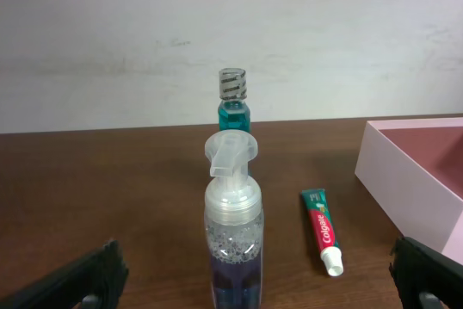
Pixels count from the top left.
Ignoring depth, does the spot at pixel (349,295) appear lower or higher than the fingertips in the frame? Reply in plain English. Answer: The spot at pixel (349,295) is lower in the frame.
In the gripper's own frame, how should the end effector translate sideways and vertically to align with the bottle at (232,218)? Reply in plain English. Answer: The alignment correction needed for the bottle at (232,218) in the gripper's own frame is 1.7 cm left and 4.2 cm down.
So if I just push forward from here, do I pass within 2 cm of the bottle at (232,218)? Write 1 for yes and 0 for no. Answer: 0
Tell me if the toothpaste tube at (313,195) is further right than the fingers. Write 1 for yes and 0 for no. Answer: 1
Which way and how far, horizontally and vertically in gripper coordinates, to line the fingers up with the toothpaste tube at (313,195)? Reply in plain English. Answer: In the tool frame, pointing the fingers straight at the toothpaste tube at (313,195) calls for a shift of 7.0 cm right and 14.2 cm down.
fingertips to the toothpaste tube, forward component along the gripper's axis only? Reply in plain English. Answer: Projected onto the approach axis, the distance from the fingertips to the toothpaste tube comes to 24.2 cm.
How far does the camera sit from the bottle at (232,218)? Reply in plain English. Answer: Looking through the camera, the bottle at (232,218) is about 17.7 cm away.
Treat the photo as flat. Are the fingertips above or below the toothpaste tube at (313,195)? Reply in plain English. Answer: In the photo, the fingertips are below the toothpaste tube at (313,195).
